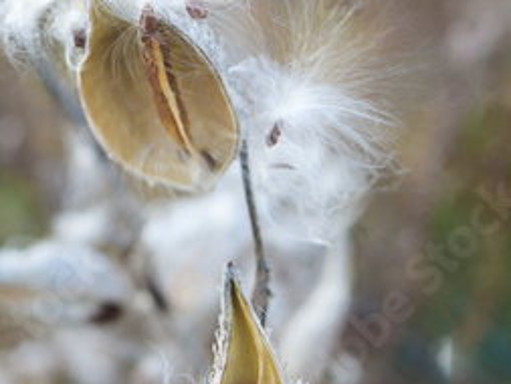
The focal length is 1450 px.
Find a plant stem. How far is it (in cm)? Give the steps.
Position in the image: (257, 241)
Edges: (243, 140), (263, 324)
Size in the image = √((263 − 243)² + (324 − 140)²) = 185 px
True size ≈ 5.4 cm
Depth = focal length × true size ÷ size in the image = 1450 × 5.4 ÷ 185 = 42.3 cm
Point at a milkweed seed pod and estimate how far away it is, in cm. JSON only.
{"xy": [144, 9], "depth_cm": 42.0}
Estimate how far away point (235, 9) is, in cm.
44.5
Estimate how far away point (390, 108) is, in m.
0.479
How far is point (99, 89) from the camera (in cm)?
44.0
